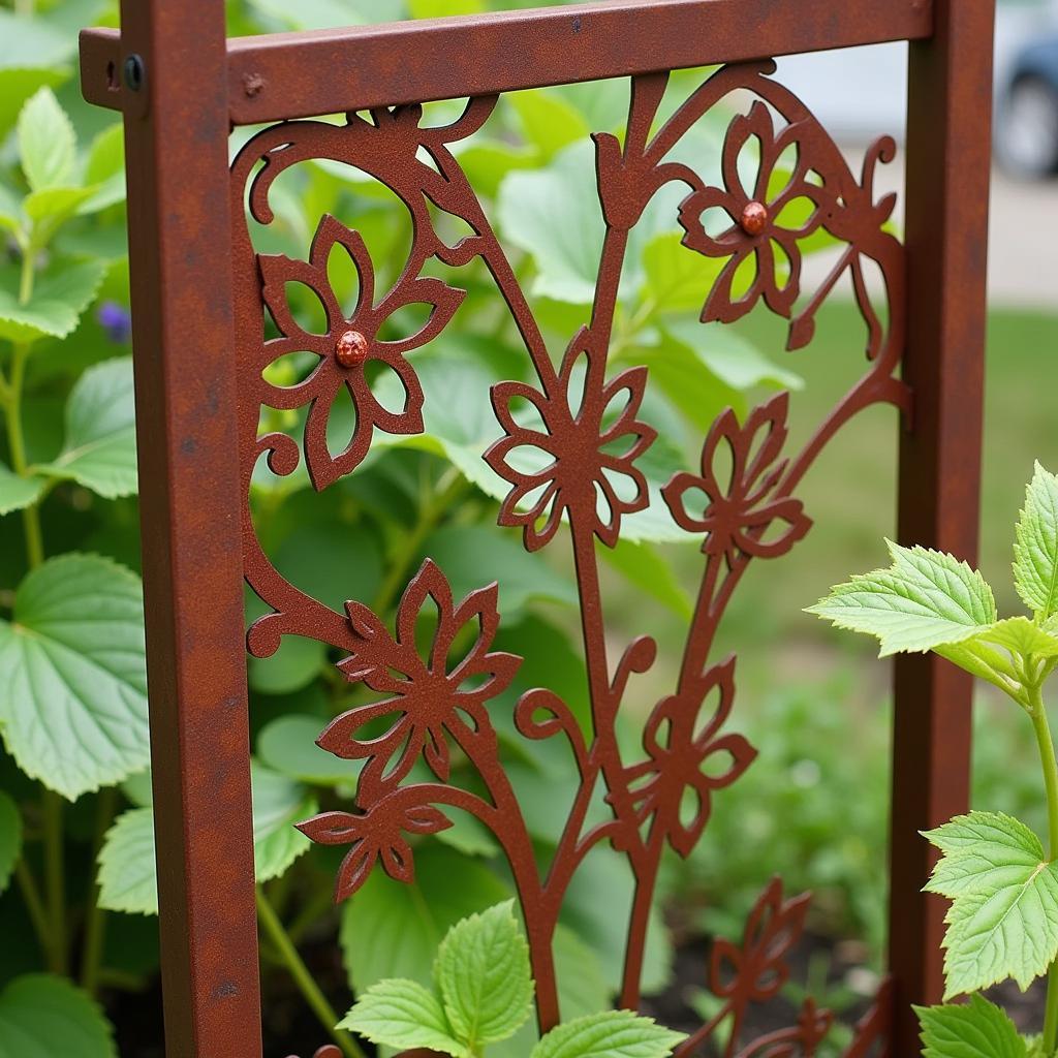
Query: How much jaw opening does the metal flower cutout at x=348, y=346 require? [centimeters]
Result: 9.2 centimeters
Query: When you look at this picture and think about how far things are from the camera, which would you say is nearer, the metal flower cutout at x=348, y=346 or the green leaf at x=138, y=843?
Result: the metal flower cutout
